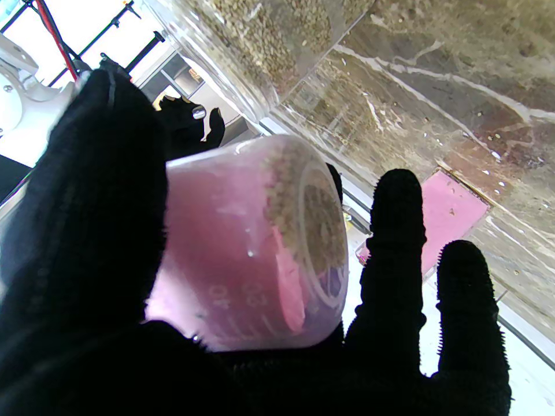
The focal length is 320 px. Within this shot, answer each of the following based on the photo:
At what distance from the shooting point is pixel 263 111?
0.516 feet

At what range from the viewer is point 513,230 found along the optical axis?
252 millimetres

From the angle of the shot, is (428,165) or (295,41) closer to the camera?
(295,41)

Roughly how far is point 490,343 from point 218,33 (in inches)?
6.06

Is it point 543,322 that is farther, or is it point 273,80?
point 543,322

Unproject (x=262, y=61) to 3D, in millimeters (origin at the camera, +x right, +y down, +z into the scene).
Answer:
(-6, -63, 136)

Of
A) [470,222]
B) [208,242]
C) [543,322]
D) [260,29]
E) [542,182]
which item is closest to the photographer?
[208,242]

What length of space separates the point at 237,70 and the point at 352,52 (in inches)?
5.03

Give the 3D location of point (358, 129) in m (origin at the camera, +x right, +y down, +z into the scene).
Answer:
(0.088, -0.086, 0.342)

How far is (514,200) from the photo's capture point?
0.213 meters

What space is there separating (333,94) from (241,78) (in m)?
0.201

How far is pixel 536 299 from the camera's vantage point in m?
0.332

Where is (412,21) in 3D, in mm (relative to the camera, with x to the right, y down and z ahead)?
(68, -93, 157)

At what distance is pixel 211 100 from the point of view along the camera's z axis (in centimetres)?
94.6

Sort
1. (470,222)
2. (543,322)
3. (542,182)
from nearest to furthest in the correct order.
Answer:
(542,182)
(470,222)
(543,322)

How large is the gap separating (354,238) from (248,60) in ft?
1.675

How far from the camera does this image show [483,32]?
0.130 meters

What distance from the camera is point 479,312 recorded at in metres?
0.112

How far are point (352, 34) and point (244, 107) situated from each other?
3.92 inches

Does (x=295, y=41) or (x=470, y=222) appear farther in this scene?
(x=470, y=222)

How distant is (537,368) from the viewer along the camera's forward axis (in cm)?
41.2

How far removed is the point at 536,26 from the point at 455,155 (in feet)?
0.406

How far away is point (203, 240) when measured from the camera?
83 mm
